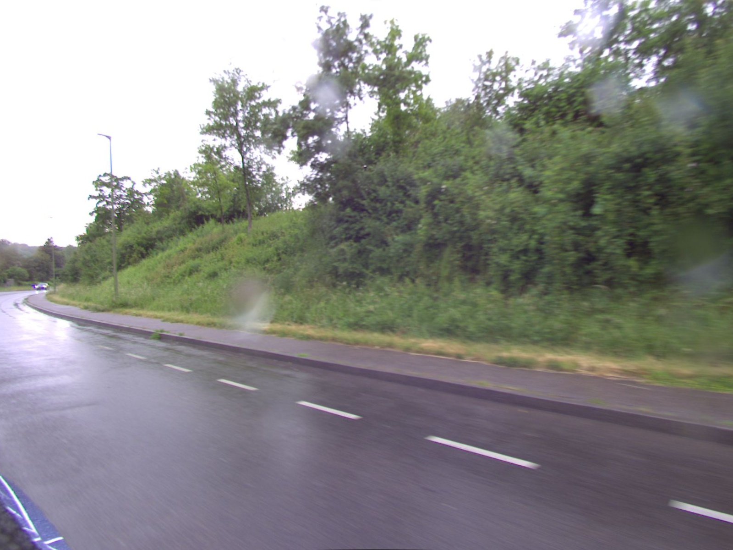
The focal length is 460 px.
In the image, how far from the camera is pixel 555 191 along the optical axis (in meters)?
10.0

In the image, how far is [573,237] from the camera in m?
8.70

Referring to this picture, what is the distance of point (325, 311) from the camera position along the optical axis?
11979 millimetres

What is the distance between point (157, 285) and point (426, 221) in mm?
16270

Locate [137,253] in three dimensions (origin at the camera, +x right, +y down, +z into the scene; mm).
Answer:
(-17450, -1610, 35375)

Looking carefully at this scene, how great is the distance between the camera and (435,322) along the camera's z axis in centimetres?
972

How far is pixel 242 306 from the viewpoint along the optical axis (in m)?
14.8

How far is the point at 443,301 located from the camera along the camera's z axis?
1072 cm

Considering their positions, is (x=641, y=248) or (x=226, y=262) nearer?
(x=641, y=248)

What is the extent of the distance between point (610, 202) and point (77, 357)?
11.0m

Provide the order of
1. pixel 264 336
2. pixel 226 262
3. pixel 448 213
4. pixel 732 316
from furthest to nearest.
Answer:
1. pixel 226 262
2. pixel 448 213
3. pixel 264 336
4. pixel 732 316

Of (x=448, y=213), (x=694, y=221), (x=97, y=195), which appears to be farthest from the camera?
(x=97, y=195)

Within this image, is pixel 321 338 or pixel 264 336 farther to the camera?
pixel 264 336

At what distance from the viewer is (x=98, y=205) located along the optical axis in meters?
44.3

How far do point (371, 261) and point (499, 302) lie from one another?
14.0ft

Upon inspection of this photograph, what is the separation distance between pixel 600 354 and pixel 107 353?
32.8ft

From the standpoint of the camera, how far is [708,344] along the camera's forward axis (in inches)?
252

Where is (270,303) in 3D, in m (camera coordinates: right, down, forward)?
(-2.98, 0.85, 14.41)

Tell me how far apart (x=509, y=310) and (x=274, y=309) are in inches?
303

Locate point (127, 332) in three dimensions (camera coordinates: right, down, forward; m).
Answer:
(-7.30, 1.72, 14.19)

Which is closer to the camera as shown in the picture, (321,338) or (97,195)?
(321,338)

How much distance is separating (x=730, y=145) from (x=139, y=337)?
563 inches

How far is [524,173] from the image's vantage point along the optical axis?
10.3 meters
